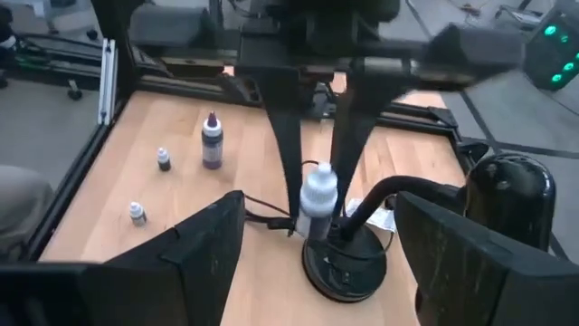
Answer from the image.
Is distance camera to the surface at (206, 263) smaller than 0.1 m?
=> Yes.
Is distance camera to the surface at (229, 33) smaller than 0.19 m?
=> Yes.
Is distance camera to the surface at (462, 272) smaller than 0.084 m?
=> Yes.
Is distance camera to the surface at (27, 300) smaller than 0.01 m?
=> No.
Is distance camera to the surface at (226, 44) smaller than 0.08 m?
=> No.
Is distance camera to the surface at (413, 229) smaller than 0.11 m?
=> Yes.
